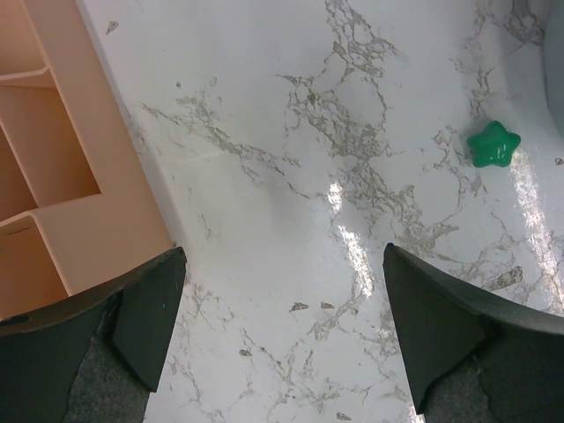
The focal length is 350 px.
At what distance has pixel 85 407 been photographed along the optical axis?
7.7 cm

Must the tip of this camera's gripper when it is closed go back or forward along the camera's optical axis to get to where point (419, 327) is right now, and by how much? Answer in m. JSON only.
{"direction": "back", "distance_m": 0.041}

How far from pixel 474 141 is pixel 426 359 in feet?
0.401

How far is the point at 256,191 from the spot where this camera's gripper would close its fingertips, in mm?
88

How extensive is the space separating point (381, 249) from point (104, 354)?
16.7 cm

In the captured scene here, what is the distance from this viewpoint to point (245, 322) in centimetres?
25.8

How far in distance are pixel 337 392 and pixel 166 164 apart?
20.5 cm

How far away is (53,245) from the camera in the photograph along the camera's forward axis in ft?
0.572

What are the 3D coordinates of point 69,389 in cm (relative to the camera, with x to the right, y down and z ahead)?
(-4.5, 3.7, 7.1)

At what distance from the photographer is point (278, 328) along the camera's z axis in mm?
250

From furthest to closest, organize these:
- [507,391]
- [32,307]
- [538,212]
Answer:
[32,307]
[538,212]
[507,391]

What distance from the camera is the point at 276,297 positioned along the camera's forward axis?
9.63 inches

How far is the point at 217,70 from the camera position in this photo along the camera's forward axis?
217mm

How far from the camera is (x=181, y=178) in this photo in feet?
0.798

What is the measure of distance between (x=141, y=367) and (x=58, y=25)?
22.2 cm

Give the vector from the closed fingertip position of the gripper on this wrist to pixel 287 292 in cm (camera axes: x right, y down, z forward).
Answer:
(0.2, 3.7, 9.2)

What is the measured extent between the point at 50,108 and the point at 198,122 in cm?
9.6

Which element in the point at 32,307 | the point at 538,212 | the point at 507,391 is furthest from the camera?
the point at 32,307

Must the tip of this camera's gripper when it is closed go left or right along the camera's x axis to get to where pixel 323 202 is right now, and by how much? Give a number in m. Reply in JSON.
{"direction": "right", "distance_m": 0.025}

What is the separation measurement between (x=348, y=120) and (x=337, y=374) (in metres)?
0.175

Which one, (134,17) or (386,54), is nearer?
(386,54)

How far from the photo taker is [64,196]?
8.53 inches

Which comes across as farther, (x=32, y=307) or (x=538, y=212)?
(x=32, y=307)

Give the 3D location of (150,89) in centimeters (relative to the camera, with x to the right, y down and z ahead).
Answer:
(-9.3, -8.4, 23.3)

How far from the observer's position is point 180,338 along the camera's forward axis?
280 millimetres

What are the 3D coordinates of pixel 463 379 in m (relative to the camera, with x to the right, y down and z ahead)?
(0.043, 0.040, 0.083)

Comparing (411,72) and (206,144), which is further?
(206,144)
